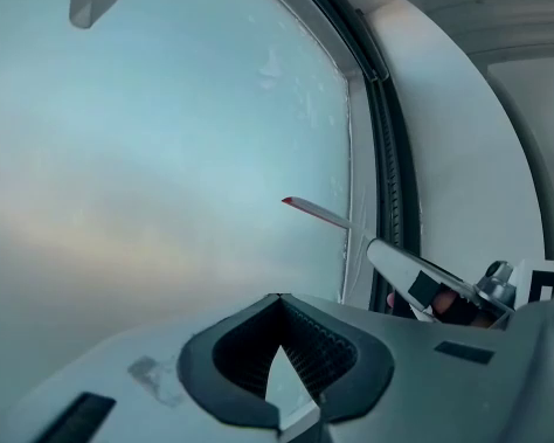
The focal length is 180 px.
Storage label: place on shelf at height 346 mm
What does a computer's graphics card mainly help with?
Rendering images and video
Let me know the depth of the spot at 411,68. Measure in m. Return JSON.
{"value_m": 0.343}
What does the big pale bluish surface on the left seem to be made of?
It seems to be made of glass or a similar smooth, glossy sheet.
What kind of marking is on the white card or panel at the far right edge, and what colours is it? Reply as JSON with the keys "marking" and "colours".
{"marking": "blocky square pattern", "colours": ["black", "white"]}
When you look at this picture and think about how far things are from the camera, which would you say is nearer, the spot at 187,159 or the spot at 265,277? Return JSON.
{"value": "spot at 187,159"}
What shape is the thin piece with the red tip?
Long, narrow and tapered
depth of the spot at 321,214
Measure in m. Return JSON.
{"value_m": 0.246}
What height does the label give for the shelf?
The label gives a height of 346 mm.
